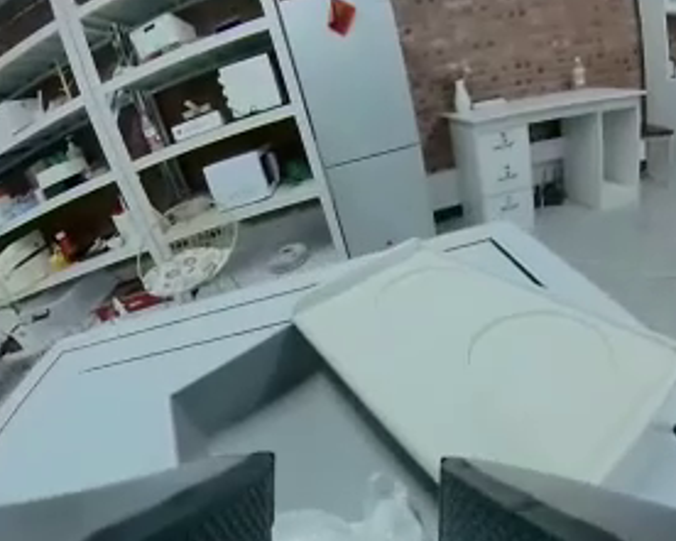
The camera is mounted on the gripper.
Q: Okay, the point at (324, 59) versus the point at (280, 179): which one's closer to the camera? Answer in a sentence.
A: Weighing the point at (324, 59) against the point at (280, 179) for camera distance, the nearer is the point at (324, 59).
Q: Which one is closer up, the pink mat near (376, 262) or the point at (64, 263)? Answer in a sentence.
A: I don't see a pink mat.
Q: what's the real distance the point at (40, 309) to the point at (52, 339)
Answer in a sentence.
A: Going straight from the point at (40, 309) to the point at (52, 339) covers 0.2 m.
